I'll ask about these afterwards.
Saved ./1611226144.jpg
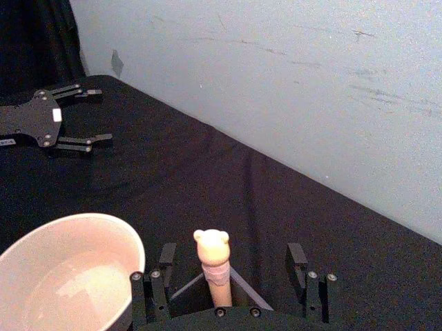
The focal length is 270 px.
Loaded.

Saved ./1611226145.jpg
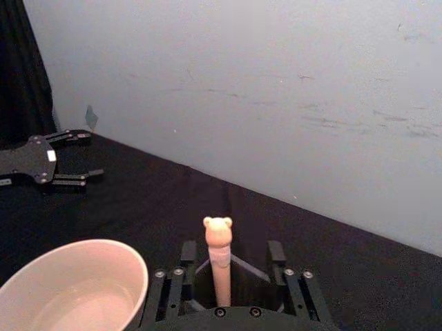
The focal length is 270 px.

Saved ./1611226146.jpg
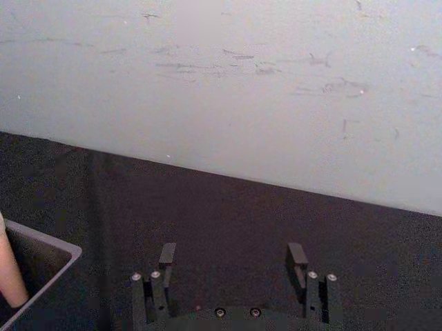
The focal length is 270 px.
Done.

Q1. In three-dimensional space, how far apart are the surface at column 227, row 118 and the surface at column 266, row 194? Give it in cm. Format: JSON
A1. {"result_cm": 12.2}

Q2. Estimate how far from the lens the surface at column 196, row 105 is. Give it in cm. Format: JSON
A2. {"result_cm": 39.5}

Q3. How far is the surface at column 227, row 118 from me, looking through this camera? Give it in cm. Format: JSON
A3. {"result_cm": 39.2}

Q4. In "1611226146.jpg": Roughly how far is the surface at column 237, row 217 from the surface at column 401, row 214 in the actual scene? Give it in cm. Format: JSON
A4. {"result_cm": 22.3}

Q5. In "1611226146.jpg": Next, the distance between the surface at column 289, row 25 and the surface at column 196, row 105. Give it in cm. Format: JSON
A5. {"result_cm": 16.0}

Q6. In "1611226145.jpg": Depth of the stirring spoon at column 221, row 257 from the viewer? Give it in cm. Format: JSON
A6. {"result_cm": 19.0}

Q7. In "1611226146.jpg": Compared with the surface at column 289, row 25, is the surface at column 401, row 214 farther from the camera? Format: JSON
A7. {"result": true}

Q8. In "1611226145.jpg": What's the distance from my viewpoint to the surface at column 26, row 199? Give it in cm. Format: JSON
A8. {"result_cm": 49.4}

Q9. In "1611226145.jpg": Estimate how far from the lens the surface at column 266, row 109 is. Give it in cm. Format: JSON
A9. {"result_cm": 45.7}

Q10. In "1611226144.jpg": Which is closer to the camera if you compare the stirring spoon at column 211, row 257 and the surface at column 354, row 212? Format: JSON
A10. {"result": "stirring spoon at column 211, row 257"}

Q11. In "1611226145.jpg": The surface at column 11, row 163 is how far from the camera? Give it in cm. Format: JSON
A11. {"result_cm": 32.5}

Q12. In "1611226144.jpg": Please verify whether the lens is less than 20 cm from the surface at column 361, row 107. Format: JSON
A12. {"result": false}

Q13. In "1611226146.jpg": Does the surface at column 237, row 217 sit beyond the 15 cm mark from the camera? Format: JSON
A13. {"result": true}

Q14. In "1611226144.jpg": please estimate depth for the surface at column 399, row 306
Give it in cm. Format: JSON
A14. {"result_cm": 28.0}

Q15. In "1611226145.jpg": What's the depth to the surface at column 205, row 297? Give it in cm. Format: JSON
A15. {"result_cm": 20.0}

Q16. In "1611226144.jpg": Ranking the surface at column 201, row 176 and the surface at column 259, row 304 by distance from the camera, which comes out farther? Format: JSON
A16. {"result": "surface at column 201, row 176"}

